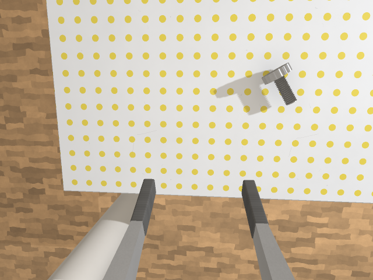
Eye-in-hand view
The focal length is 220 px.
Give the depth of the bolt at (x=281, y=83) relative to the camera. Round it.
The estimated depth of the bolt at (x=281, y=83) from the camera is 12 inches.
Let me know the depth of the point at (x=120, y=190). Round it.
The distance between the lens and the point at (x=120, y=190) is 15 inches.
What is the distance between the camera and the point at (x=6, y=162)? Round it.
The point at (x=6, y=162) is at a depth of 55 inches.
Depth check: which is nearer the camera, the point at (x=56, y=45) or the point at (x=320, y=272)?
In the comparison between the point at (x=56, y=45) and the point at (x=320, y=272), the closer to the camera is the point at (x=56, y=45).
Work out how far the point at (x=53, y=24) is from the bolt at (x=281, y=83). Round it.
Straight-line distance, the point at (x=53, y=24) to the bolt at (x=281, y=83): 13 inches.
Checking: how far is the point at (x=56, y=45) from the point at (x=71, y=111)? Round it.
The direct distance between the point at (x=56, y=45) and the point at (x=71, y=111) works out to 4 inches.
